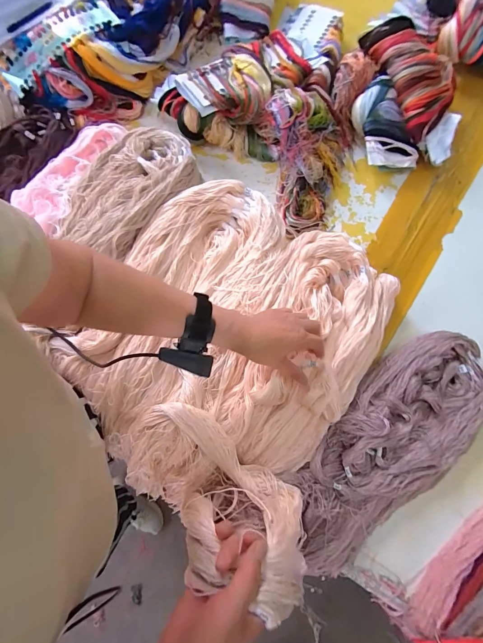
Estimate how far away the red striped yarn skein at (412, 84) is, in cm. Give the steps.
Edges: (378, 25), (435, 127)
Physical size ≈ 22.7 cm
Size in pixels = √((435 − 378)² + (127 − 25)²) = 117 px
Focal length ≈ 310 px
Depth = focal length × physical size / size in pixels = 310 × 22.7 / 117 = 60.1 cm
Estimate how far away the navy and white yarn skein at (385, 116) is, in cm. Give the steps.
Edges: (374, 78), (410, 169)
Physical size ≈ 19.9 cm
Size in pixels = √((410 − 374)² + (169 − 78)²) = 98 px
Depth = focal length × physical size / size in pixels = 310 × 19.9 / 98 = 62.9 cm
